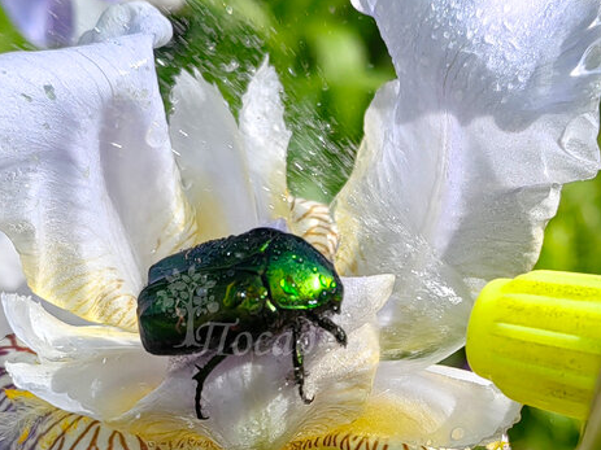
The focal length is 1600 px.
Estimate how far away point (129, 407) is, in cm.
15.2
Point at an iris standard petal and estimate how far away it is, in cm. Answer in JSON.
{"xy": [466, 125], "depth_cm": 15.6}
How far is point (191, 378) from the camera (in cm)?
15.0
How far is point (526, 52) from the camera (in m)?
0.155
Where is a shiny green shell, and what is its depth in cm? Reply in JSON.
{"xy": [234, 291], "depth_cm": 14.6}
